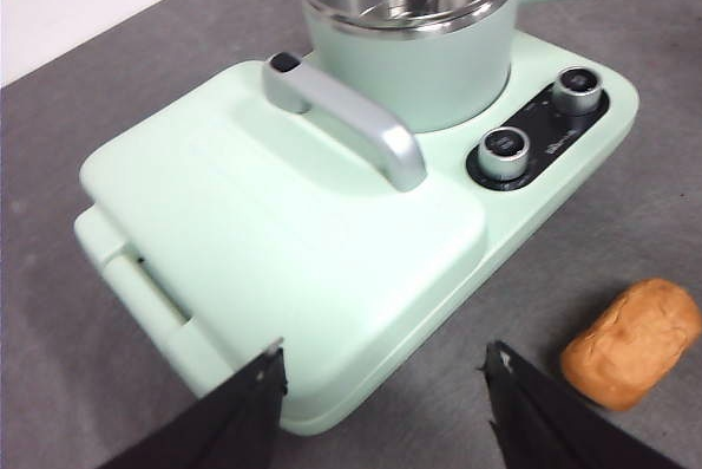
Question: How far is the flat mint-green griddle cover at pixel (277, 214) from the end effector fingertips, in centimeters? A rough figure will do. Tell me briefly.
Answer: It's 21 centimetres.

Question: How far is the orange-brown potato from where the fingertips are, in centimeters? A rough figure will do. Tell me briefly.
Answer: Looks like 23 centimetres.

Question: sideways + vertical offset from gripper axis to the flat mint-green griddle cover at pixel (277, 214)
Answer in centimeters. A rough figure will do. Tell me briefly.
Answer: Move the gripper 7 centimetres left and 3 centimetres down.

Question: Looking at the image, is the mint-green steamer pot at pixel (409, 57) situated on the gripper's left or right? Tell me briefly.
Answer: Right.

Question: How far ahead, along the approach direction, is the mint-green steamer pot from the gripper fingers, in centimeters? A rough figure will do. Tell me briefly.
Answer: Still 26 centimetres.

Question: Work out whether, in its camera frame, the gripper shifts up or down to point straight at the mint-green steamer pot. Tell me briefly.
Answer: Up, in the image.

